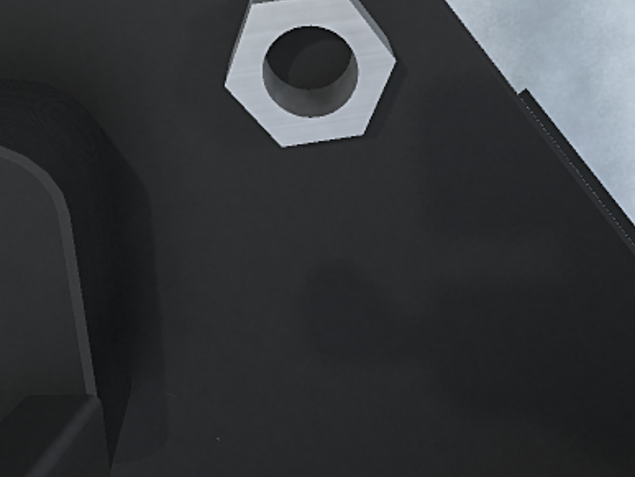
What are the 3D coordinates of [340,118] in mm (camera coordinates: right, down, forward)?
(6, -32, 190)

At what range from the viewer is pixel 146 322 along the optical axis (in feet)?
0.821

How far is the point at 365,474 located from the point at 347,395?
0.152 feet

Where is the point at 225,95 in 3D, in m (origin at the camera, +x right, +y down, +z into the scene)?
(-0.026, -0.041, 0.207)

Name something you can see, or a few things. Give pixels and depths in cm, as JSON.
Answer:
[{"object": "nut", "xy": [301, 105], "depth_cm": 19.6}]

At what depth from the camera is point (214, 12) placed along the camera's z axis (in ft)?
0.637

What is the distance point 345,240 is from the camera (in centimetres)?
23.5

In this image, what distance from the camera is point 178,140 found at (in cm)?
21.4

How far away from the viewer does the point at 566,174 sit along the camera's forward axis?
225 mm

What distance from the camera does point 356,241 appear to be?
0.236 meters

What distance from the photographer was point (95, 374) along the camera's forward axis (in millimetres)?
212

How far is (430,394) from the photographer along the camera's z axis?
275 mm
